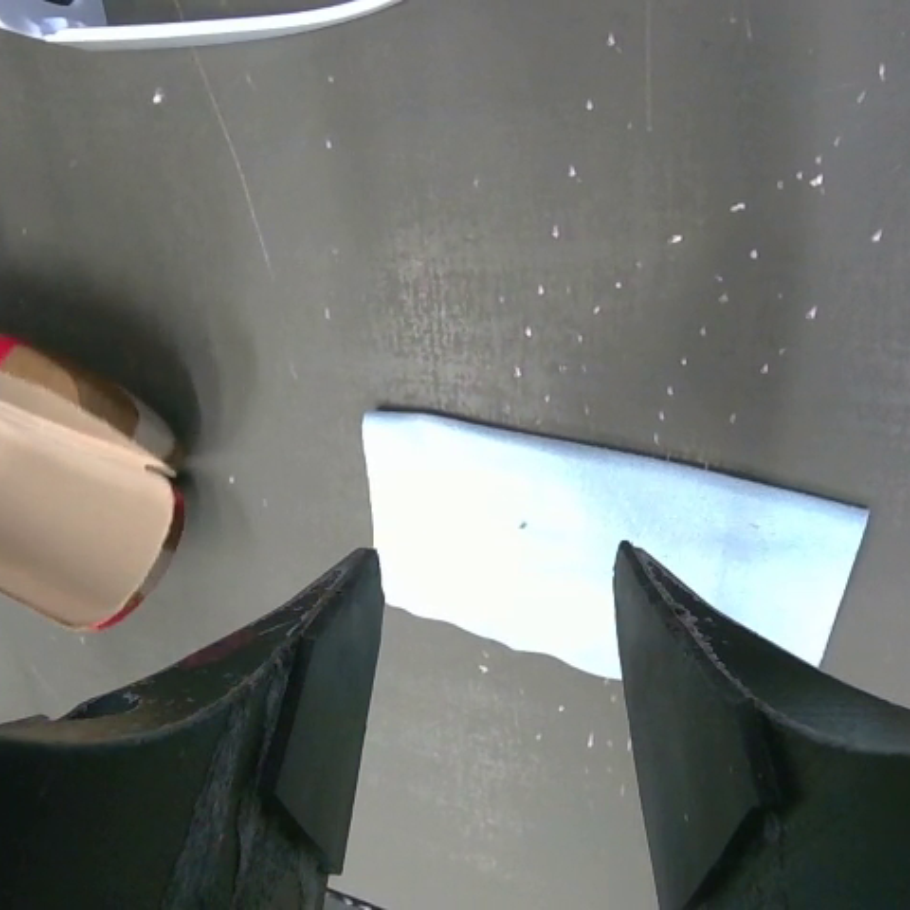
**Question:** you're the gripper. is the light blue cloth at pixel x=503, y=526 less than 2 in from your fingertips? Return a boolean.
**Answer:** False

